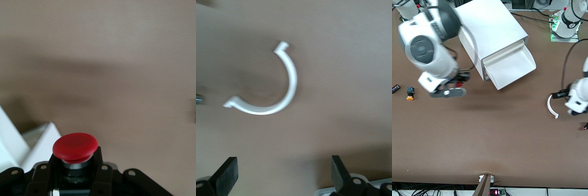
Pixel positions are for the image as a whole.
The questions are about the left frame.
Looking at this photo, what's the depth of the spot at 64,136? 144 mm
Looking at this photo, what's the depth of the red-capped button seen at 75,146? 128 mm
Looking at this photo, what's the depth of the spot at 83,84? 466 mm
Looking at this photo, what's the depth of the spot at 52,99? 483 mm
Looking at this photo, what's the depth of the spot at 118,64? 445 mm
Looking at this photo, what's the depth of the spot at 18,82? 467 mm
